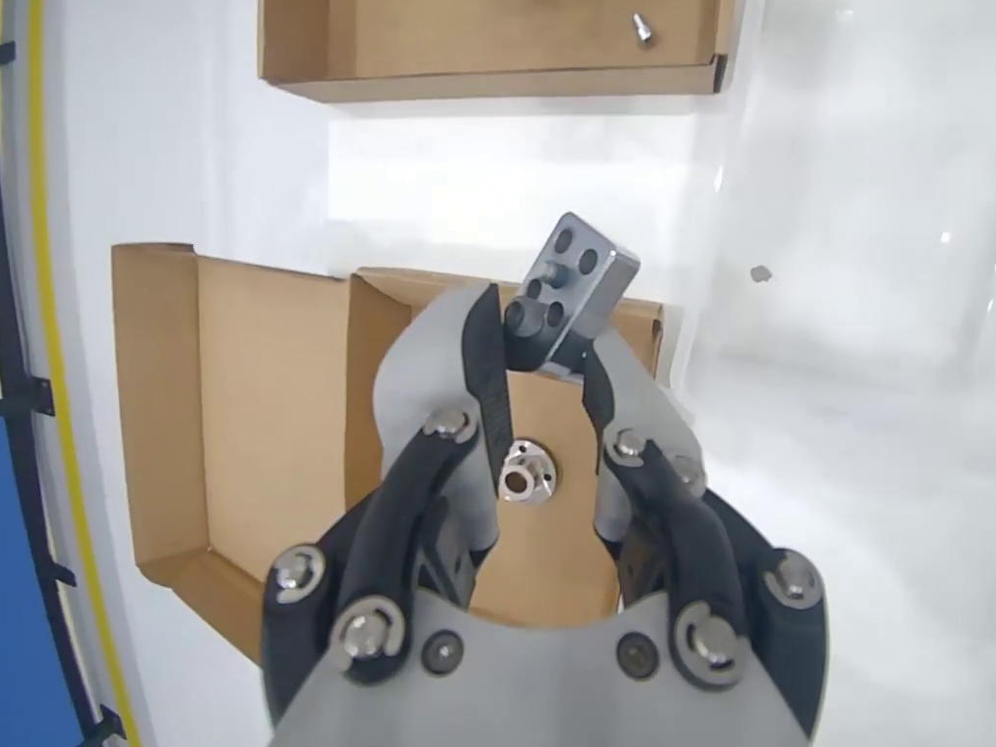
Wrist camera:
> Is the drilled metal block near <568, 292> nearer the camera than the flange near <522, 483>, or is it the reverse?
the drilled metal block
